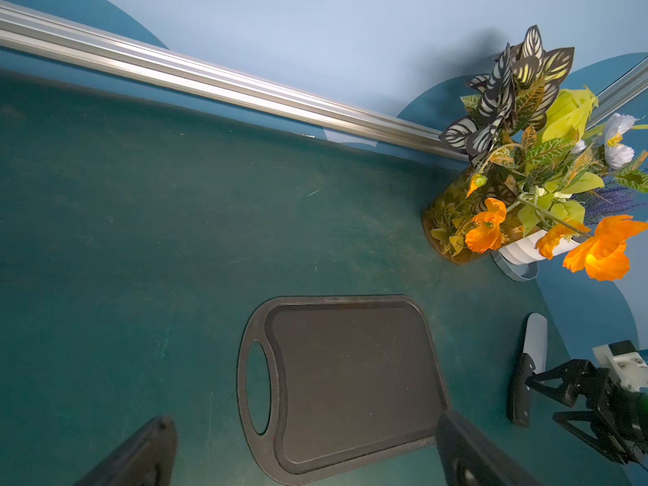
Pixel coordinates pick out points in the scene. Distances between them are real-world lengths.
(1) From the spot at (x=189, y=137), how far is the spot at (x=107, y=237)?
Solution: 18.5 cm
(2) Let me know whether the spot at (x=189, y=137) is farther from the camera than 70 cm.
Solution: no
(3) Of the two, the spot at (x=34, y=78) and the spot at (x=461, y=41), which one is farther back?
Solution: the spot at (x=461, y=41)
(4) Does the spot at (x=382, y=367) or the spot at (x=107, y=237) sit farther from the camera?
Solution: the spot at (x=382, y=367)
